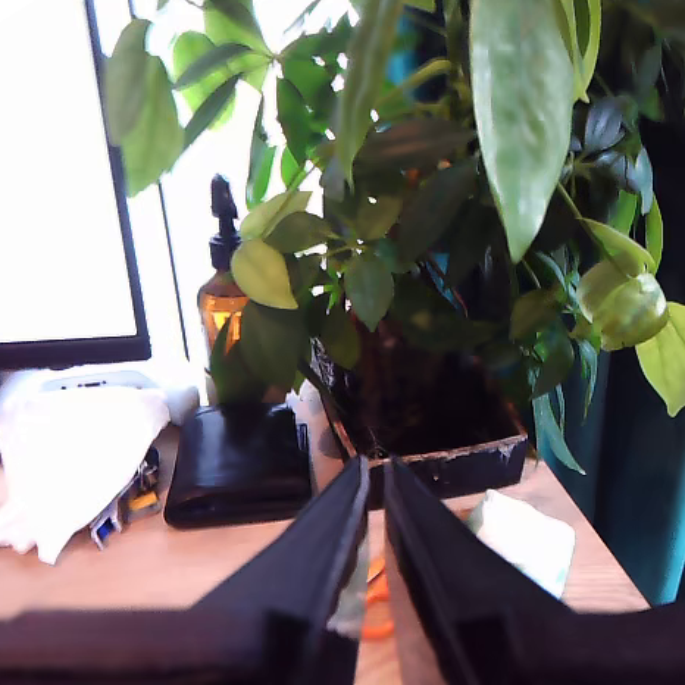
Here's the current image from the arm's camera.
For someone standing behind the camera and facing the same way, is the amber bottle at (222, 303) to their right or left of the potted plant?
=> Left
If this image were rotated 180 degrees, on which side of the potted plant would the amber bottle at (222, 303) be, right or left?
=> Right
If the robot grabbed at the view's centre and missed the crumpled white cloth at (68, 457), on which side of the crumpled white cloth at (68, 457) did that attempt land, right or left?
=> Right
